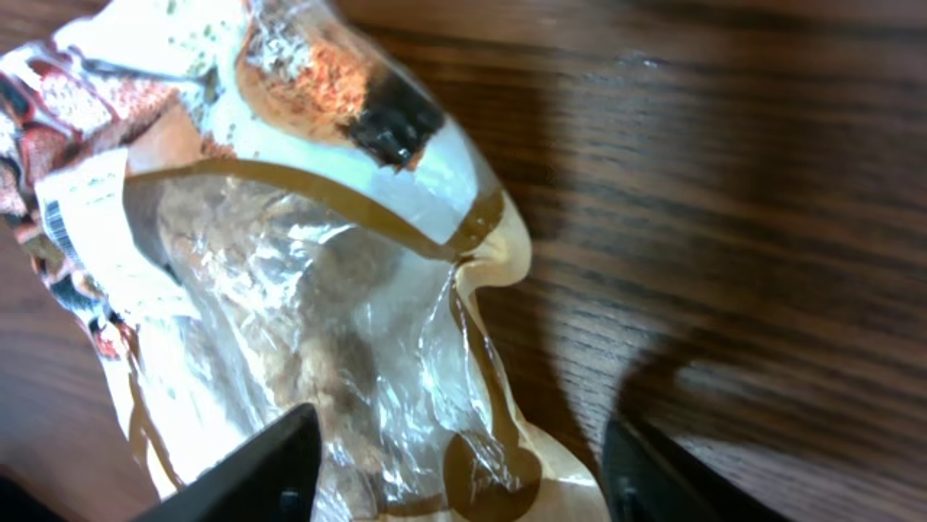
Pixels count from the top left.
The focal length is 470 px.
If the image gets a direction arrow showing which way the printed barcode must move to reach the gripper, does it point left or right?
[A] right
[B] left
A
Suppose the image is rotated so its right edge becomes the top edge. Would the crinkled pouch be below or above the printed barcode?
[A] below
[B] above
B
